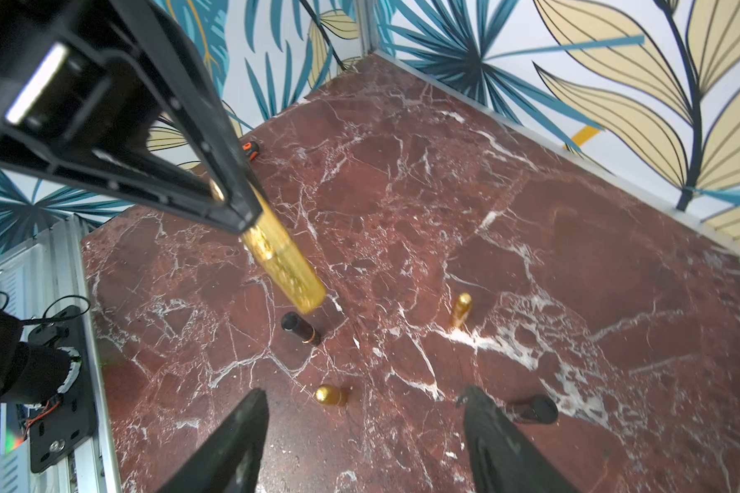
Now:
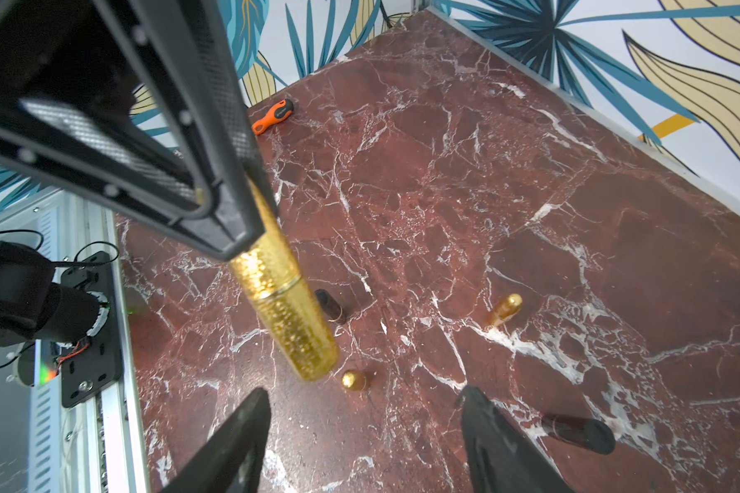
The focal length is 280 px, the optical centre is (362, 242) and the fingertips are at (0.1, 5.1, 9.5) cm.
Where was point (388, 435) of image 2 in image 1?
[368, 447]
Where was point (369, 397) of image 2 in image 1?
[347, 412]
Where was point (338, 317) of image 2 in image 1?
[311, 338]
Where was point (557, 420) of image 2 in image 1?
[515, 404]
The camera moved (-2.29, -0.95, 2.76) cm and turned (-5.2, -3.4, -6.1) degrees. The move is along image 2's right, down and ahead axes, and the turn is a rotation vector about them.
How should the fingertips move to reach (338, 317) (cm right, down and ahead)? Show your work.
Match in image 1: (311, 338)
Lens distortion: small
Corrected for the turn = (311, 338) rotated by (5.2, 3.4, 6.1) degrees = (321, 305)
Shift in x = 321 − 338 = -17 px
Pixels from centre = 321 − 362 = -41 px
Depth = (focal length × move right − pixels from centre × move ahead) / shift = (280 × (-2.29) − (-41) × 2.76) / (-17) = (-641.2 − (-113.16)) / (-17) = -528.04 / (-17) = 31.1 cm
Right of the camera ≈ -2.7 cm
Down from the camera ≈ 7.8 cm
Offset = (right, down, depth) − fingertips = (-2.7, 7.8, 31.1) − (0.1, 5.1, 9.5) = (-2.8, 2.7, 21.6) cm
Between the fingers? no
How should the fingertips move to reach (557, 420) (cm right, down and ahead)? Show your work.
Match in image 1: (515, 404)
Lens distortion: small
Corrected for the turn = (515, 404) rotated by (5.2, 3.4, 6.1) degrees = (512, 392)
Shift in x = 512 − 557 = -45 px
Pixels from centre = 512 − 362 = 150 px
Depth = (focal length × move right − pixels from centre × move ahead) / shift = (280 × (-2.29) − 150 × 2.76) / (-45) = (-641.2 − 414) / (-45) = -1055.2 / (-45) = 23.4 cm
Right of the camera ≈ 16.4 cm
Down from the camera ≈ 13.9 cm
Offset = (right, down, depth) − fingertips = (16.4, 13.9, 23.4) − (0.1, 5.1, 9.5) = (16.3, 8.8, 13.9) cm
Between the fingers? no
